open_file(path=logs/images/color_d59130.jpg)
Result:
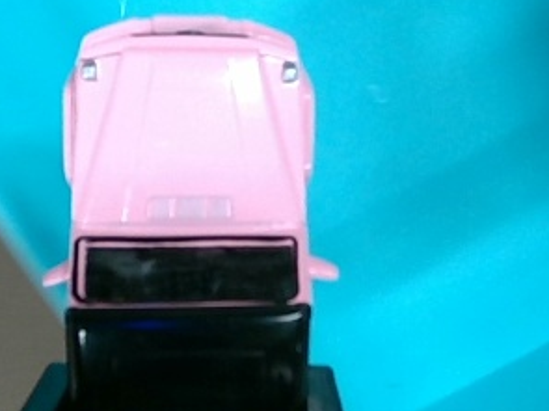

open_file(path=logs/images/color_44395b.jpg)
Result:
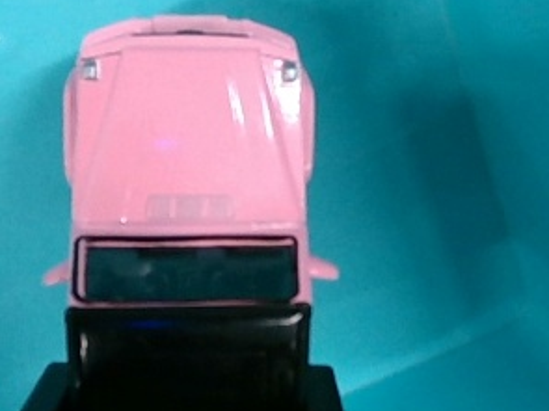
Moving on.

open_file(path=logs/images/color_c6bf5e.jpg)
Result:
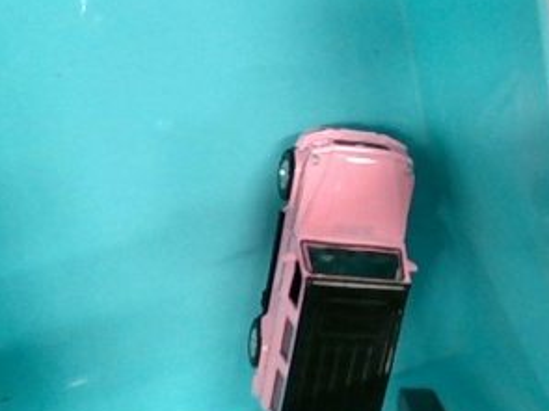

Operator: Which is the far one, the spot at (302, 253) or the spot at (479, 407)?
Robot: The spot at (479, 407)
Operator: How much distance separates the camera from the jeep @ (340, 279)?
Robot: Approx. 30.1 centimeters
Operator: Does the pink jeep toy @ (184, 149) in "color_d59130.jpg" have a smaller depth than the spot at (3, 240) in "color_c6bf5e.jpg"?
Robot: Yes
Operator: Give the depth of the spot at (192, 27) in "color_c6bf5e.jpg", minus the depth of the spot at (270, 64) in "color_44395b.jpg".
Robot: 15.1 centimeters
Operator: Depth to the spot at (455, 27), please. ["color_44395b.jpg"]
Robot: Approx. 19.3 centimeters
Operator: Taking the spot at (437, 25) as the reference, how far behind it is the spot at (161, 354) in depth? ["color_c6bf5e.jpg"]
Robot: Approx. 5.9 centimeters
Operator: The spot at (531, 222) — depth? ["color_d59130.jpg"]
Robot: Approx. 32.0 centimeters
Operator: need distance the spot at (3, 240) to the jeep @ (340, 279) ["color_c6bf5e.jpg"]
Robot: Approx. 14.8 centimeters
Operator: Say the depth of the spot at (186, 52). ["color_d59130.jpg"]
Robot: Approx. 14.4 centimeters
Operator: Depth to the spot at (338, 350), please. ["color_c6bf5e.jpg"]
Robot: Approx. 31.2 centimeters
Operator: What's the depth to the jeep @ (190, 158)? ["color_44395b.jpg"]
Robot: Approx. 14.6 centimeters
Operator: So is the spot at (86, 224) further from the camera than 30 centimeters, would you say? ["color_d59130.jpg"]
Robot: No
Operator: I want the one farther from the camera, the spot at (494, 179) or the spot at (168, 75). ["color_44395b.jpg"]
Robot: The spot at (494, 179)
